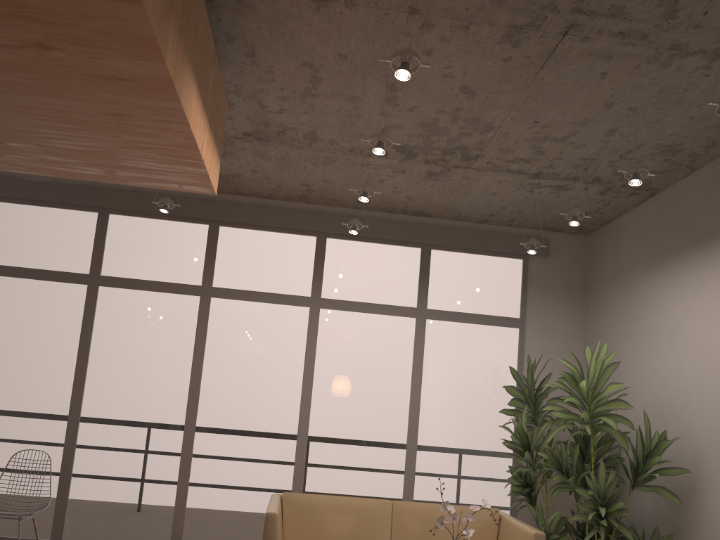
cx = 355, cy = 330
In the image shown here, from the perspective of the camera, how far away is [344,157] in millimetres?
4819

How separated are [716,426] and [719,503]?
487 millimetres

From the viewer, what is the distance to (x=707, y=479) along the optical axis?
13.4ft

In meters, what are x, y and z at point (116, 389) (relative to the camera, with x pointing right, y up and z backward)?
(-2.16, -0.53, -5.60)

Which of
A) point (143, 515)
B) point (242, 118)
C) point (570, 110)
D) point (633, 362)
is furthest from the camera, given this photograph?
point (143, 515)

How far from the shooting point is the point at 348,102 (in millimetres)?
3964

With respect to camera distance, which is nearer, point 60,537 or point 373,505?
point 373,505

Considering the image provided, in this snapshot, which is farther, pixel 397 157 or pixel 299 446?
pixel 299 446

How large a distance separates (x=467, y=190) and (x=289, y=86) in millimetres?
2028

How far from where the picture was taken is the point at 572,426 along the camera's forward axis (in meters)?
4.43

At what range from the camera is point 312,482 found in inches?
223

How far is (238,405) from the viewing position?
5.68m

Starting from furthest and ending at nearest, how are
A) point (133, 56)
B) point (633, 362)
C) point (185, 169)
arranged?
point (633, 362) → point (185, 169) → point (133, 56)

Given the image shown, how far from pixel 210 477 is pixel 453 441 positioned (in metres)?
2.25

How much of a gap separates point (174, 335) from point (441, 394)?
2552 millimetres

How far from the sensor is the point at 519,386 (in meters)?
5.94

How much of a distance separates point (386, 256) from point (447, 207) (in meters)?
0.75

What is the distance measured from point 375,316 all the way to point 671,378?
2.57m

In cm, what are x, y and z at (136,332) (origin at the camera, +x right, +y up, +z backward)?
(-201, -2, -568)

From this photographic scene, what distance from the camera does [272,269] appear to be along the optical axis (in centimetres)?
587

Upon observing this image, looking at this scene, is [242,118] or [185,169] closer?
[185,169]

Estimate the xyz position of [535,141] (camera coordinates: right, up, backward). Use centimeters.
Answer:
(124, 130, -428)

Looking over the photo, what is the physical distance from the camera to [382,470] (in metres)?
5.73
